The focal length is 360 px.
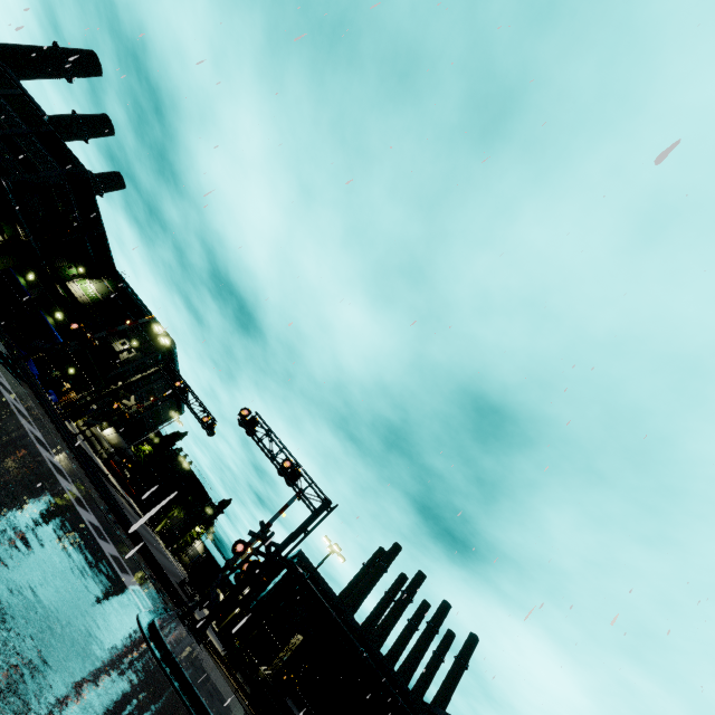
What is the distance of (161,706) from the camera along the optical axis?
689 cm

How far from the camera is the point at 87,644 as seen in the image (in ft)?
18.2

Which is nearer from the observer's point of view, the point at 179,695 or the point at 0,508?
the point at 0,508

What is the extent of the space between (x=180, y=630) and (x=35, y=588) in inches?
440

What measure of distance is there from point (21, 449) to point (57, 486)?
2.02 metres

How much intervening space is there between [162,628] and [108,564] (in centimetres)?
252

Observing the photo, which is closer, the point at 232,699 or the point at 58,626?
the point at 58,626

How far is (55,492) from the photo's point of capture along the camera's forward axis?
10.4 metres

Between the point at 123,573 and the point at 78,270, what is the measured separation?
53.9 m

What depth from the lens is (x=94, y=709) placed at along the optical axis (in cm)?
443

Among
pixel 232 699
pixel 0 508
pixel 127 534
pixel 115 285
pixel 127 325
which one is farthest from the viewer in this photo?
pixel 115 285

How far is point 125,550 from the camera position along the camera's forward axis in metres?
16.5

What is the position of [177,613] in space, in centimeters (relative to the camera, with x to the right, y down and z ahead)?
(-778, 1106, 1542)

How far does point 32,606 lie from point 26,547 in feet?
4.93

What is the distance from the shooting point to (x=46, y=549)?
6570 mm

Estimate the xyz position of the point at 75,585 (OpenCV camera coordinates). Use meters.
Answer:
(-5.33, 4.32, 6.75)

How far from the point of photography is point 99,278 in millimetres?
53344

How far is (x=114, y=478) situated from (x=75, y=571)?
2053 inches

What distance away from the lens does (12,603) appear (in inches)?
167

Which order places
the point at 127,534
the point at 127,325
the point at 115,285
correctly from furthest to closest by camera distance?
1. the point at 115,285
2. the point at 127,325
3. the point at 127,534

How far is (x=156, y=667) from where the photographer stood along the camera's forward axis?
841 centimetres

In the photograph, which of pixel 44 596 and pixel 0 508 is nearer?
pixel 44 596

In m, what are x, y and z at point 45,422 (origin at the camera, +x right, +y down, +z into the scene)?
(-16.87, 3.53, 19.31)
